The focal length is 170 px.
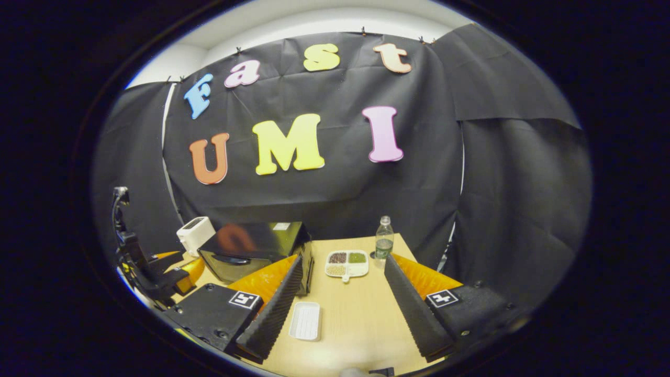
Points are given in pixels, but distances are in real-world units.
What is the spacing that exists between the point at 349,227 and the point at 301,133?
568 mm

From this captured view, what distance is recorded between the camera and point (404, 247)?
63.2 cm

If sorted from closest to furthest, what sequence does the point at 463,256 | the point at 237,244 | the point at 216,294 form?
1. the point at 216,294
2. the point at 237,244
3. the point at 463,256

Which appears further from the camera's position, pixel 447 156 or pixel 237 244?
pixel 447 156

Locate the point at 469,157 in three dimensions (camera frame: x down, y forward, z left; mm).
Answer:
(-185, 614, -635)

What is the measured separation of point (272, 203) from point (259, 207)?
0.257 ft

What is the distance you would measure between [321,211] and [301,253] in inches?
14.08

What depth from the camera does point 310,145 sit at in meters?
0.752

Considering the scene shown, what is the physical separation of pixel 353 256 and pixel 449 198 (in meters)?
0.598

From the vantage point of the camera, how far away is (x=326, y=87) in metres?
0.682

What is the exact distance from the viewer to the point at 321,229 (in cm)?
83.9

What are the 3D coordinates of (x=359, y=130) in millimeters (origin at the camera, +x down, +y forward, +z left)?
(-316, 722, -101)

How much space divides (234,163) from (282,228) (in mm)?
520

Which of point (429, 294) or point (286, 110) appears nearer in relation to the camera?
point (429, 294)

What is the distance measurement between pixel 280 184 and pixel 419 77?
96.7cm

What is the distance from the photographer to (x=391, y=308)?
0.348 meters

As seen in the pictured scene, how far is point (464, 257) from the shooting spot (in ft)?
2.221

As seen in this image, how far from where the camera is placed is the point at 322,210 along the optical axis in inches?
32.06

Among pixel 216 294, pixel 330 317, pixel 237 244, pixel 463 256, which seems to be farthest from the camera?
pixel 463 256

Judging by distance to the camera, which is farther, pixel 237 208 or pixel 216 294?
pixel 237 208

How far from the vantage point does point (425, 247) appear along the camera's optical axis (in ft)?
2.770

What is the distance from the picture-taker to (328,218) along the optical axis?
0.823 m

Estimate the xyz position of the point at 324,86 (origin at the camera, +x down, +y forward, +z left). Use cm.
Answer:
(-58.7, 68.1, 6.6)
